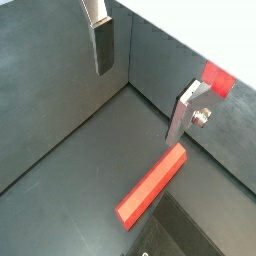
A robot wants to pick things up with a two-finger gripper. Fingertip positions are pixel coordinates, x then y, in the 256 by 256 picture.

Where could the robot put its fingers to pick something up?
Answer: [[146, 163], [174, 190]]

